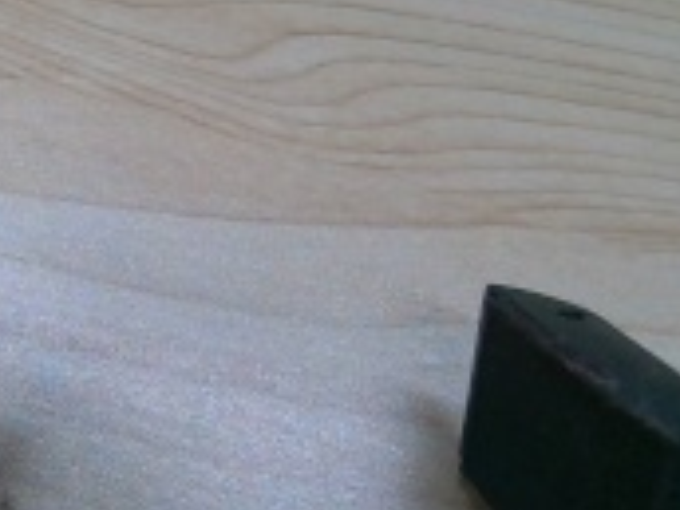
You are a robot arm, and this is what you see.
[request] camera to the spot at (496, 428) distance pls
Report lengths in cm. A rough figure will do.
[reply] It's 9 cm away.
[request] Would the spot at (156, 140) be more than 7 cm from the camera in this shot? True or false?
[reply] true
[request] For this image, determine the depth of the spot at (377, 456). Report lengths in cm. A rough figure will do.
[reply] About 11 cm.
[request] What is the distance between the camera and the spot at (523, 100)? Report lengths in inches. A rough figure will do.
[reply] It's roughly 6 in from the lens.
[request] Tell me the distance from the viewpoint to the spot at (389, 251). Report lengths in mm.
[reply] Somewhere near 130 mm.
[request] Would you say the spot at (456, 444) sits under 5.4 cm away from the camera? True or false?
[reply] false
